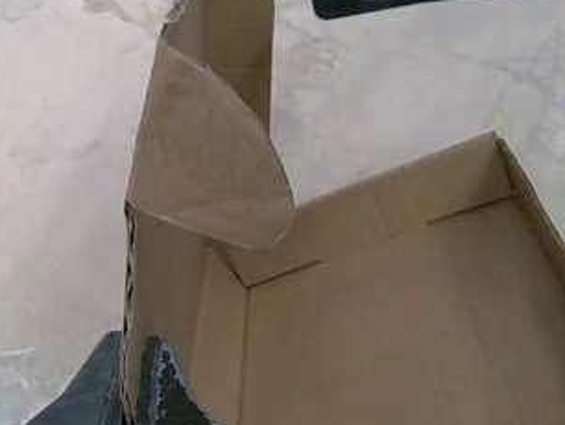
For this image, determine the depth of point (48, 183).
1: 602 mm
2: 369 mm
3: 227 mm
2
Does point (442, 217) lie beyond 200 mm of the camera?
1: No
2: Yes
2
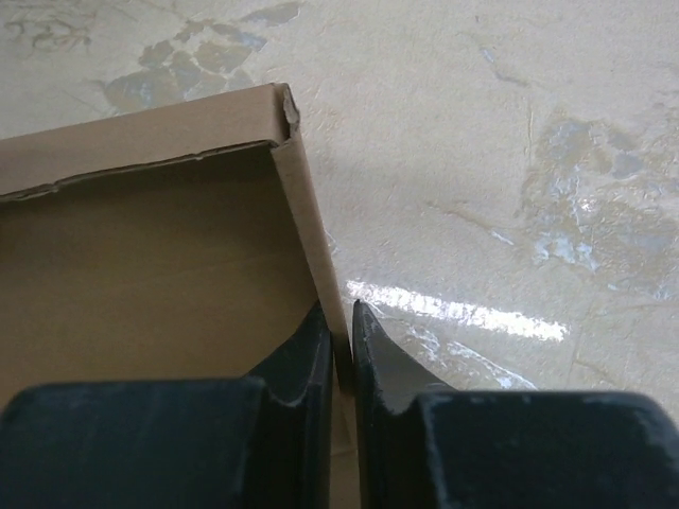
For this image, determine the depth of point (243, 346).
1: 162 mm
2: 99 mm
1
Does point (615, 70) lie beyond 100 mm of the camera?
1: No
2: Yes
2
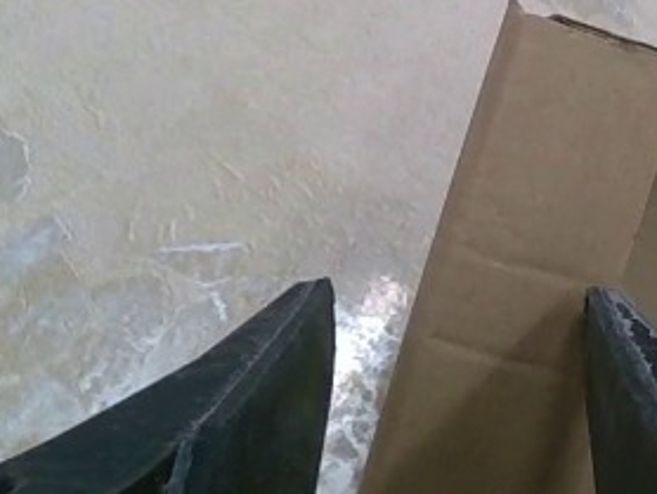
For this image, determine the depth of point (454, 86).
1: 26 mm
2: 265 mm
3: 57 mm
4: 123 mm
2
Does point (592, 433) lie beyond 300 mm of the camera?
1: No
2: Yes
1
